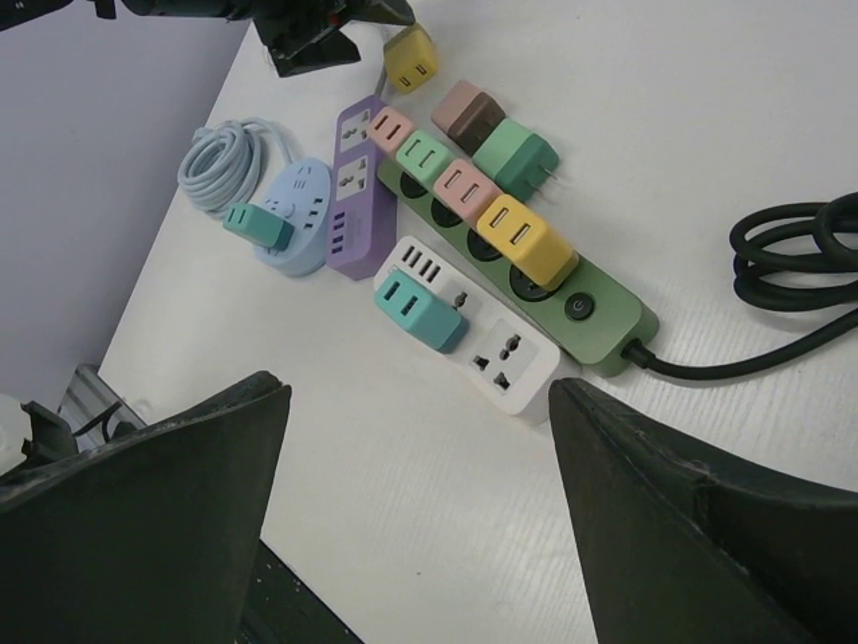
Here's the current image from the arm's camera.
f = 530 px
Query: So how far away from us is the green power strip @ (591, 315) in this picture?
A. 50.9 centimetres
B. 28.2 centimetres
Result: B.
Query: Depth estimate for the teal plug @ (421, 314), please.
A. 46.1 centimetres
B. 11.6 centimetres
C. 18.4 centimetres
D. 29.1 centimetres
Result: D.
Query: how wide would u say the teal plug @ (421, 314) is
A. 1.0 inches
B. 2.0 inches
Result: A.
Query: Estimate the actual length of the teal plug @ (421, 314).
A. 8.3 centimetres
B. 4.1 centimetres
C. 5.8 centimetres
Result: C.
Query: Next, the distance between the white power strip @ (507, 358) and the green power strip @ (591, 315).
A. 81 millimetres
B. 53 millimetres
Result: B.
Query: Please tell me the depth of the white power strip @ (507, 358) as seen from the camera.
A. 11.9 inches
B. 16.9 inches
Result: A.
